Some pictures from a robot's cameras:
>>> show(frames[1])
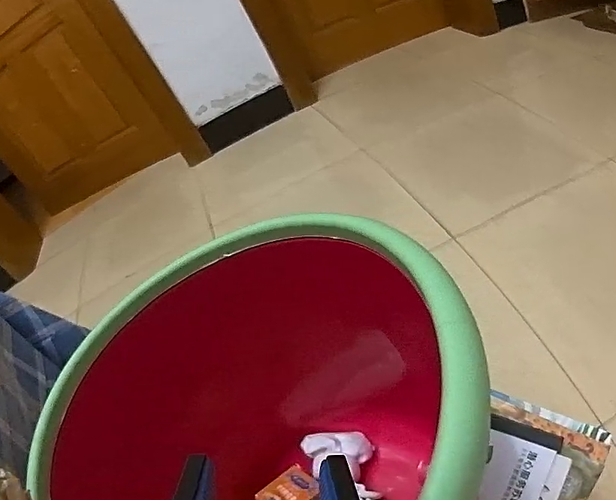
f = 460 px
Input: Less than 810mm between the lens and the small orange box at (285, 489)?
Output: yes
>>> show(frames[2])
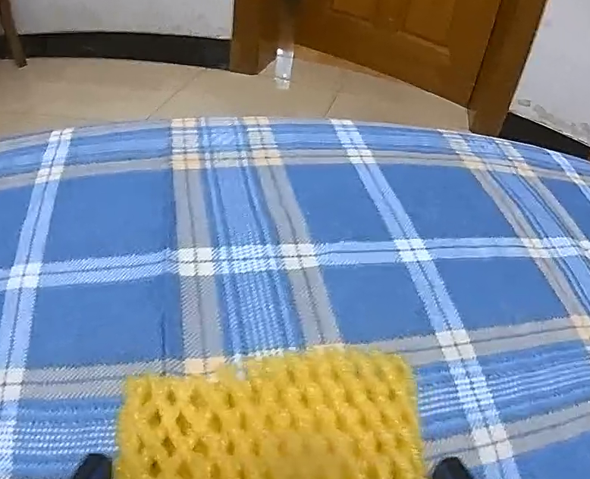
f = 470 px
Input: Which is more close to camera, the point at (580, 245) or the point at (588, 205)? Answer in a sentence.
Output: The point at (580, 245) is nearer the lens.
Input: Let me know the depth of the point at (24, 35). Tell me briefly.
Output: Somewhere near 1696mm.
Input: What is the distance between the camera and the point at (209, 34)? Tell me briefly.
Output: Somewhere near 1593mm.
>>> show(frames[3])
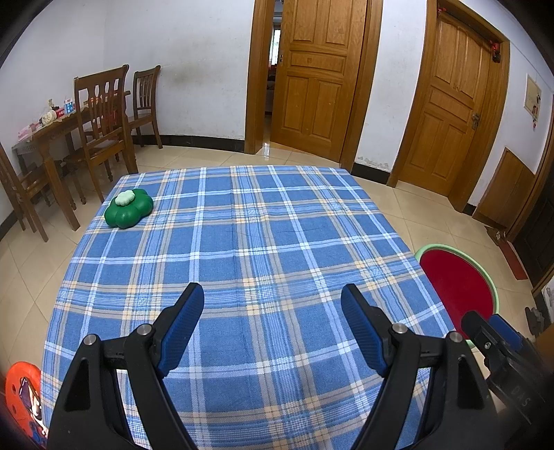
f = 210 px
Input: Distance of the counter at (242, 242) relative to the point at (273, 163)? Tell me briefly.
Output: approx 1563mm
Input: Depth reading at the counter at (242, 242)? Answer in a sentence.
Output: Its depth is about 294mm.
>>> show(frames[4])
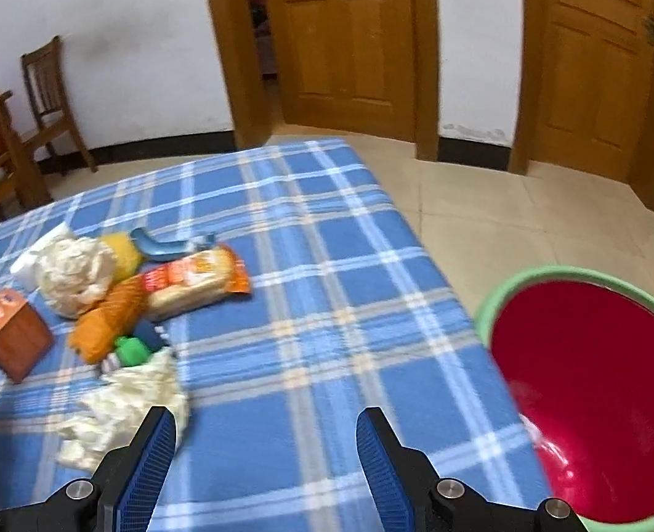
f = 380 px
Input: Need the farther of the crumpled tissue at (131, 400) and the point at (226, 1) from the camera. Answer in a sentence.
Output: That would be the point at (226, 1).
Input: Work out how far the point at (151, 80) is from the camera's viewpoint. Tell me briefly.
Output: About 1662mm.
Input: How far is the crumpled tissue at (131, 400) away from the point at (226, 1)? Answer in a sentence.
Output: I'd say 1776mm.
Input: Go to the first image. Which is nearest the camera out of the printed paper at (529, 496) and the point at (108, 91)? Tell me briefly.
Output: The printed paper at (529, 496), it seems.
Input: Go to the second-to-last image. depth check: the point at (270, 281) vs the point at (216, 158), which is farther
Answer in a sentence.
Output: That would be the point at (216, 158).
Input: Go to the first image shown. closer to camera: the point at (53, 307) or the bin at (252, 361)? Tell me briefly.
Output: The bin at (252, 361), I think.
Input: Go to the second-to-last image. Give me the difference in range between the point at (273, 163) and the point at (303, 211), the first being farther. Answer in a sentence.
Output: It's 1390mm farther away.
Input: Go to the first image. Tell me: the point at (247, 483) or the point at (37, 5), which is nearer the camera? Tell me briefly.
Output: The point at (247, 483).
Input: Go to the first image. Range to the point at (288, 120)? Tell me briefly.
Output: Maybe 1688mm.
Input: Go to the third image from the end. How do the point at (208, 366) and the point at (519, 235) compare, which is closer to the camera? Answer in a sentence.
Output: The point at (208, 366) is nearer.
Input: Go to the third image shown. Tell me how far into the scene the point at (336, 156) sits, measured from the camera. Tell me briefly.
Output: About 1867mm from the camera.
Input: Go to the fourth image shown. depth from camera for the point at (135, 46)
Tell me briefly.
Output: About 1531mm.
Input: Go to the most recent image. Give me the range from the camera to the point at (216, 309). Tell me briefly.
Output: Maybe 242mm.
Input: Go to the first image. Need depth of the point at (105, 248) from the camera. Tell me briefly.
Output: 1528mm, roughly.
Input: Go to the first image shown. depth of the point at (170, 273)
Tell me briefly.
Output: Looks like 284mm.
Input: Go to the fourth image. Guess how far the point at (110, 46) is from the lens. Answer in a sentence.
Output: I'd estimate 1525mm.
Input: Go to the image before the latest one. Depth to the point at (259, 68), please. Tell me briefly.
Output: Depth: 1355mm.
